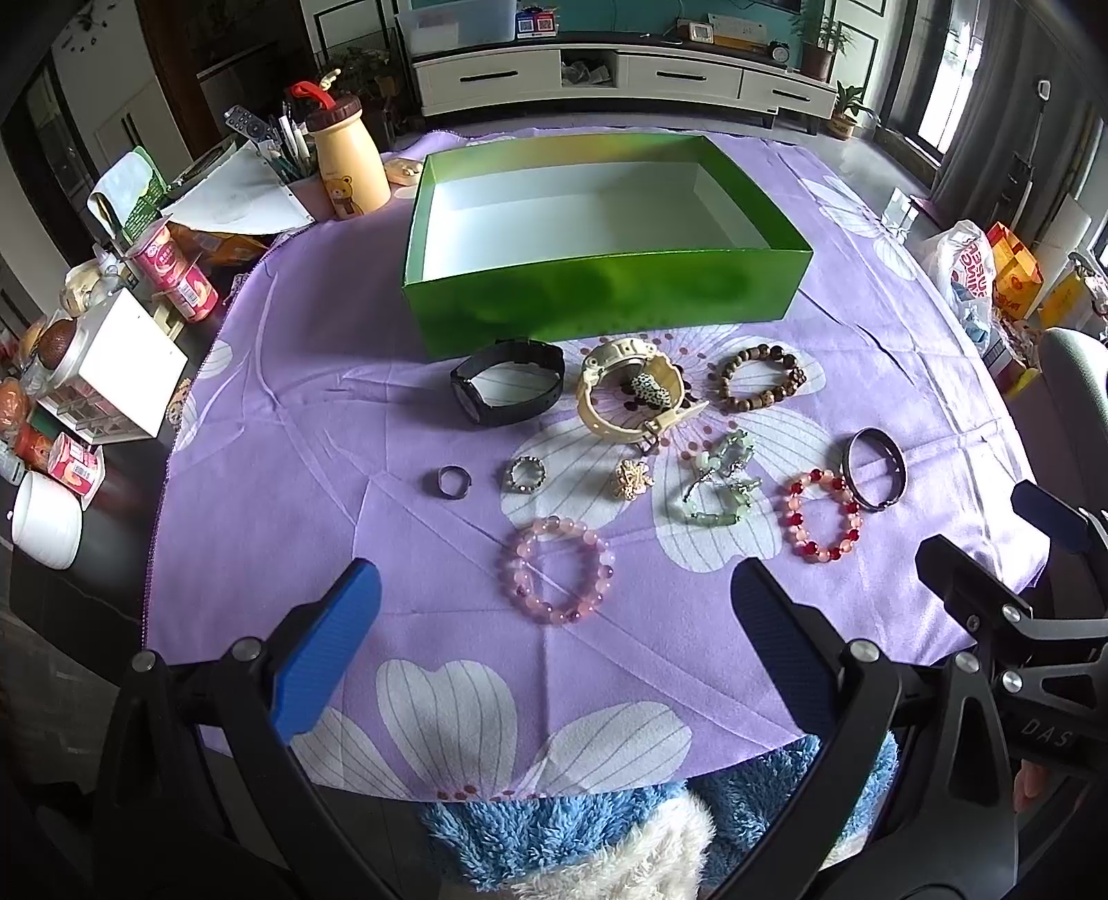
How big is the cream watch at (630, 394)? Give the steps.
Actual span ≈ 6.2 cm
Edges: (592, 351), (663, 432)
Apparent span = √((663 − 592)² + (432 − 351)²) = 108 px
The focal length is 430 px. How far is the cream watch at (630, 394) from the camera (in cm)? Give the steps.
Depth = focal length × actual span ÷ apparent span = 430 × 6.2 ÷ 108 = 24.7 cm
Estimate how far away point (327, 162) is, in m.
0.337
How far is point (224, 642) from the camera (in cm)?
19.5
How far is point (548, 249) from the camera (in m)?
0.344
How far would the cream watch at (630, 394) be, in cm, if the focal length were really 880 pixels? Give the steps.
Depth = focal length × actual span ÷ apparent span = 880 × 6.2 ÷ 108 = 50.5 cm
